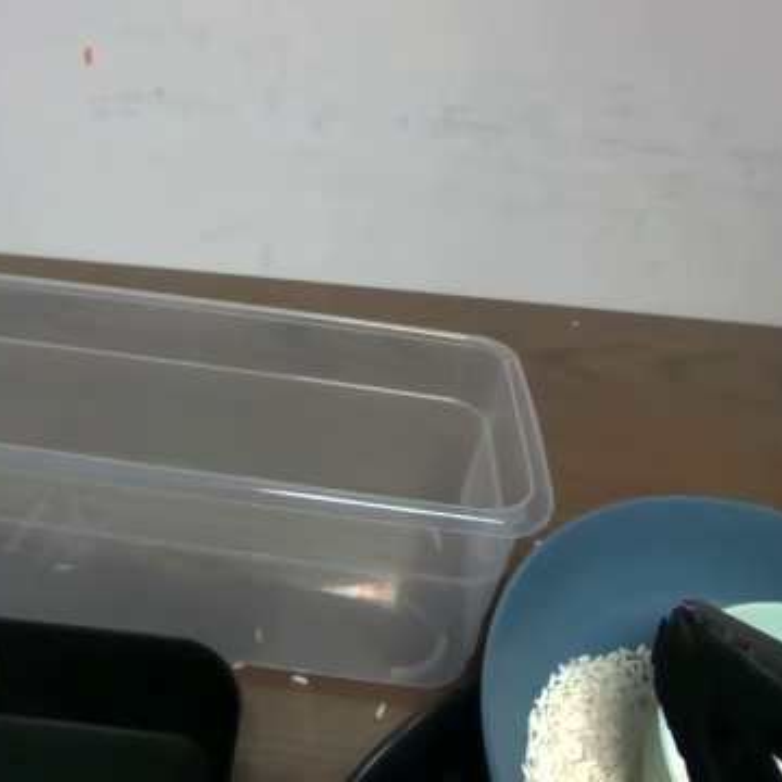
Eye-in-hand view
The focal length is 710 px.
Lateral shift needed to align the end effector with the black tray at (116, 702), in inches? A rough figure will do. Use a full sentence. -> The left/right displacement of the black tray at (116, 702) relative to the tool tip is 3 in to the left.
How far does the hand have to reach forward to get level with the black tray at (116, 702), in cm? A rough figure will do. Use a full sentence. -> In the gripper's forward direction, the gap from the tips to the black tray at (116, 702) measures 10 cm.
